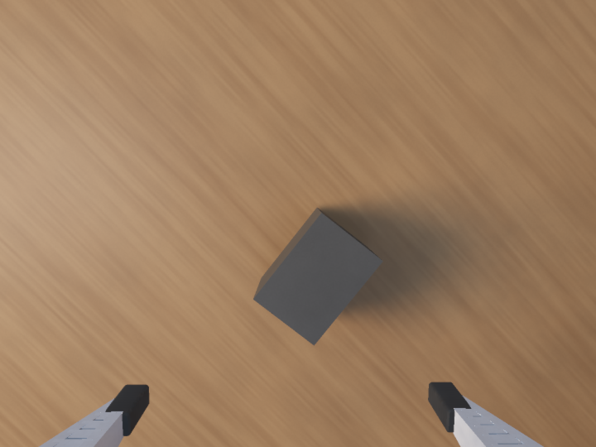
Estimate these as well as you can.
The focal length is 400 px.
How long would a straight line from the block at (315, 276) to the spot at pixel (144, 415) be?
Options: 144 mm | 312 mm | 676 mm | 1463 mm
144 mm
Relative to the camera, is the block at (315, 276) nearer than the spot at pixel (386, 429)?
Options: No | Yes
Yes
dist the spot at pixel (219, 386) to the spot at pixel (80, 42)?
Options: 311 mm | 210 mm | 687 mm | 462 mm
210 mm
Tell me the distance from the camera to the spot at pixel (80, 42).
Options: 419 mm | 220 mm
220 mm
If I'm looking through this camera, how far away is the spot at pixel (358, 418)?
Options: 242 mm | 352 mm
242 mm
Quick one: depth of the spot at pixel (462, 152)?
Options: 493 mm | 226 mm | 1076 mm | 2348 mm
226 mm
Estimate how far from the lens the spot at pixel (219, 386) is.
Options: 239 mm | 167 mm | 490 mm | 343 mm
239 mm
